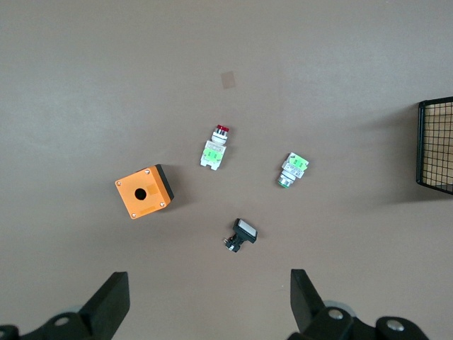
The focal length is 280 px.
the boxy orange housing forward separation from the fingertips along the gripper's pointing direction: 0.325 metres
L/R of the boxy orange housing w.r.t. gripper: left
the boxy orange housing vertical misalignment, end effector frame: up: 0.002 metres
